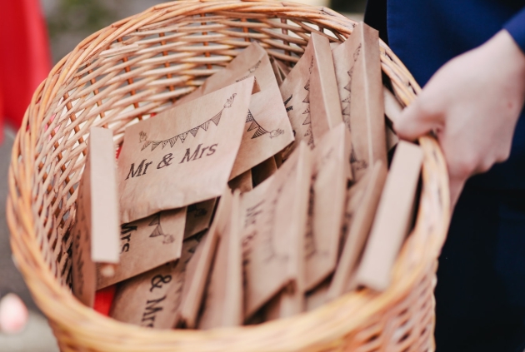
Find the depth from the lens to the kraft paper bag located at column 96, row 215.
Approx. 56.9 centimeters
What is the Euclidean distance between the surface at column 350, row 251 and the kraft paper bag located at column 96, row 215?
Approx. 19.7 centimeters
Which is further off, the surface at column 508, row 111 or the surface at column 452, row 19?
The surface at column 452, row 19
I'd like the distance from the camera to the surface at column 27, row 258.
Approx. 56.0 centimeters
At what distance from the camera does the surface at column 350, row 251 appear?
Approx. 54.9 centimeters
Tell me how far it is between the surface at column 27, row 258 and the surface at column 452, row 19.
Approx. 42.3 centimeters
